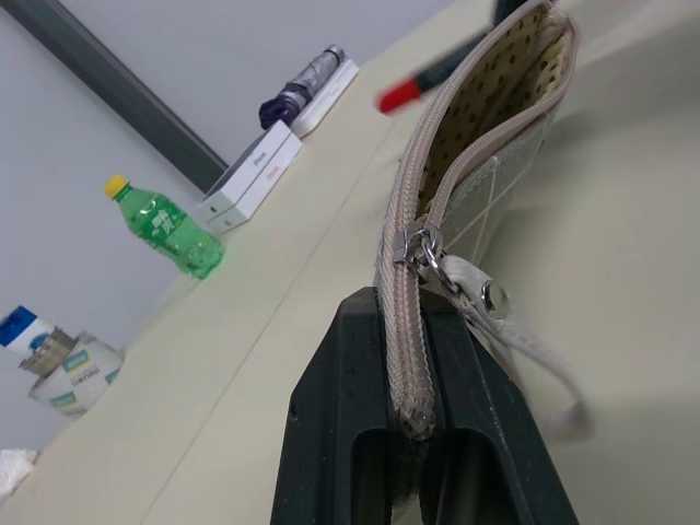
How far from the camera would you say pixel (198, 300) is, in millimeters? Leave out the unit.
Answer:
492
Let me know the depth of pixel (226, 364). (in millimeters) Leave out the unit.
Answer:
324
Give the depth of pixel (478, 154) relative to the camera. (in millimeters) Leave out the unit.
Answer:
110
